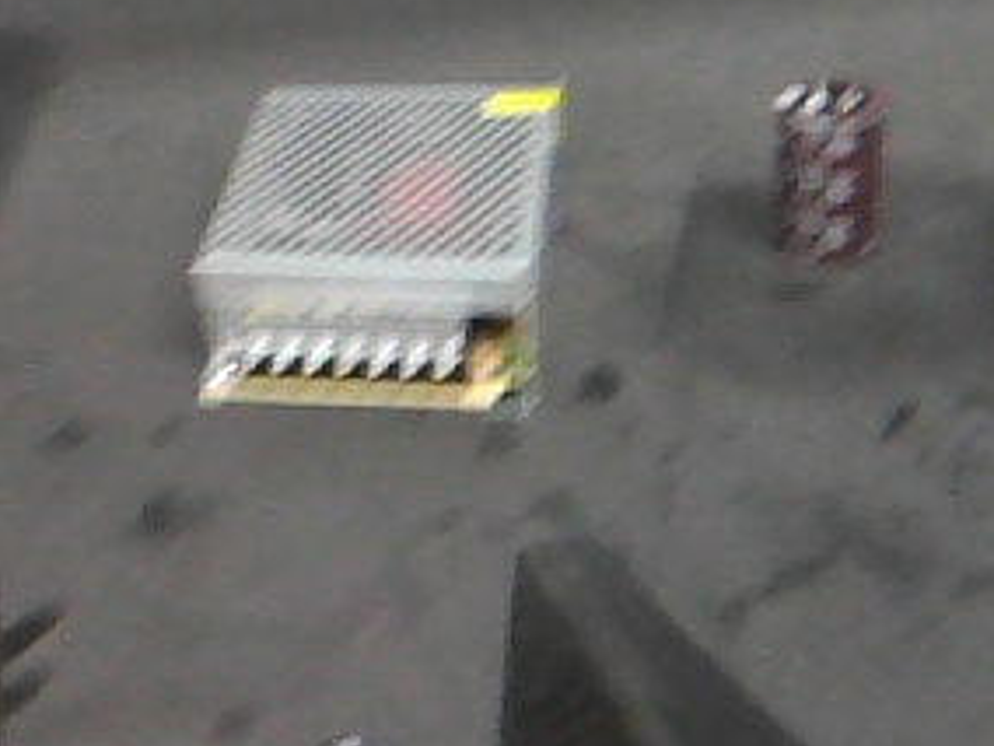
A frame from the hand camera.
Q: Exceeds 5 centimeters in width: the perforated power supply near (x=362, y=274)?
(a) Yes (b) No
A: (a)
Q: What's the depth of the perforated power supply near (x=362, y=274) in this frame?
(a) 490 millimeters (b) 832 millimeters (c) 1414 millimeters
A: (a)
